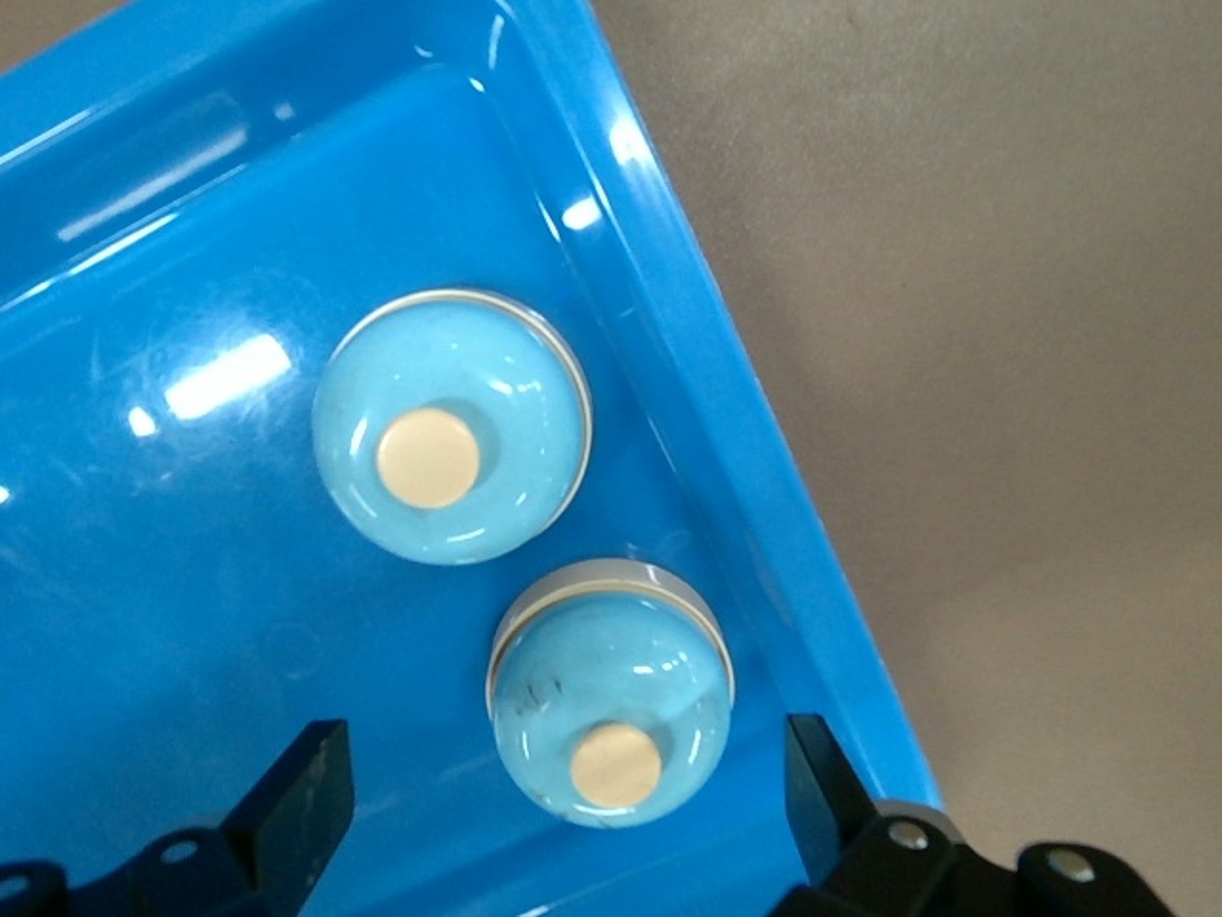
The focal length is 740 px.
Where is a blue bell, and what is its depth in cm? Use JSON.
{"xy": [611, 717], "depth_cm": 16.3}
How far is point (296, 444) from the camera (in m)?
0.183
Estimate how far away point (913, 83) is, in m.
0.170
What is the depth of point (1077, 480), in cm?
19.6
